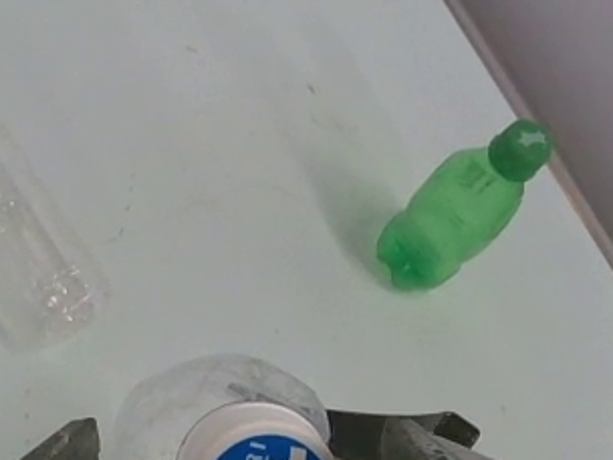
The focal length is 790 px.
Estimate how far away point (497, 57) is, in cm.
76.2
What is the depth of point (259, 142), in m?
0.595
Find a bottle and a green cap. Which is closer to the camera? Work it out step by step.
Bottle: pixel (464, 204), depth ≈ 49.4 cm
Green cap: pixel (521, 148), depth ≈ 44.7 cm
Comparison: 44.7 < 49.4
Closer: green cap
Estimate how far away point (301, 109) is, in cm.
61.7
